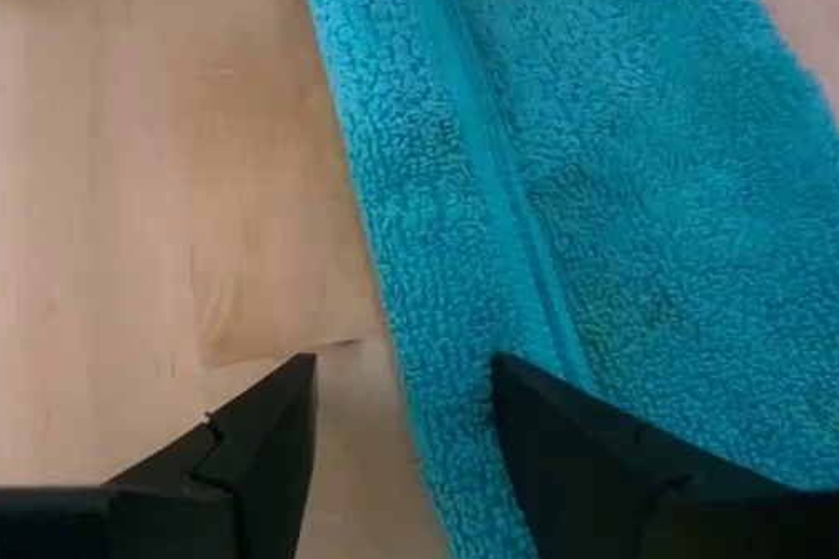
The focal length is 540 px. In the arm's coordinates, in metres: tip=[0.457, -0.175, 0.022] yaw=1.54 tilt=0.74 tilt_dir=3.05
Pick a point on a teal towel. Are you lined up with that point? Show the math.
Teal towel: at (621, 195)
Where the gripper would land if it went straight down: (405, 380)
Error right in the picture ≈ 0.053 m
Error up in the picture ≈ 0.045 m
Picture right, in the arm's axes = (cos(yaw), sin(yaw)) = (cos(1.54), sin(1.54)) = (0.031, 1.000)
Picture up, in the arm's axes = (-sin(yaw), cos(yaw)) = (-1.000, 0.031)
Move = error right · picture right + error up · picture up = 0.053 · (0.031, 1.000) + 0.045 · (-1.000, 0.031) = (-0.043, 0.054) m
New position = tip + move = (0.457, -0.175) + (-0.043, 0.054) = (0.414, -0.121) m
Length of the move = √((-0.043)² + 0.054²) = 0.069 m
Lined up (within 0.02 m)? 0.069 ≥ 0.02, so no
